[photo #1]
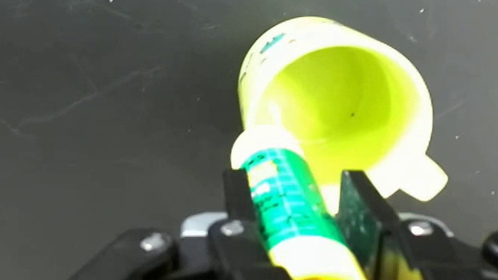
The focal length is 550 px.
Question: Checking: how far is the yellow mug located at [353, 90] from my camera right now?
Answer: 34.3 centimetres.

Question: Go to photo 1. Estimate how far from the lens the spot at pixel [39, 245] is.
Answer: 37.9 centimetres.

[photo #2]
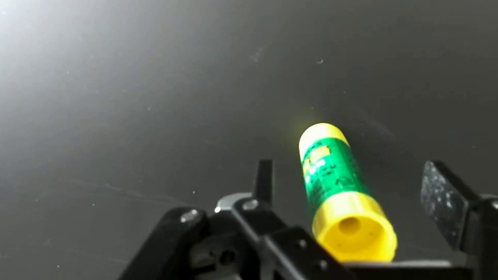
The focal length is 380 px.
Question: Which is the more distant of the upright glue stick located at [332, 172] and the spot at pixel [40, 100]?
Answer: The spot at pixel [40, 100].

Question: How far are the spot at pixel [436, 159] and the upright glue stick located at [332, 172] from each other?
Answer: 10.7 centimetres.

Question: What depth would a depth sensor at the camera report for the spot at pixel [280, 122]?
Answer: 24.0 centimetres.

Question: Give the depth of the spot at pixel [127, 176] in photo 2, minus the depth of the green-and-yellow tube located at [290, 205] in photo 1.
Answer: 11.3 centimetres.

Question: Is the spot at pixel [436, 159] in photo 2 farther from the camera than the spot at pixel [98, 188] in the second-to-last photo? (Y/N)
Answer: N.

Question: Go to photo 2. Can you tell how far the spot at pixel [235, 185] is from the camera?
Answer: 25.8 centimetres.

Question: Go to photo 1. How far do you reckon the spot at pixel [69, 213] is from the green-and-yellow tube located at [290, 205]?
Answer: 26.3 centimetres.

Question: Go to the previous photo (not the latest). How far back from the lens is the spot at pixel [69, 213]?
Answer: 37.2 centimetres.

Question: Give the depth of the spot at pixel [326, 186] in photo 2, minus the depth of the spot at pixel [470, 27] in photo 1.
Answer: -18.0 centimetres.

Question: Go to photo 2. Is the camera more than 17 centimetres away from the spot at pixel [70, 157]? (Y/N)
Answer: Y.

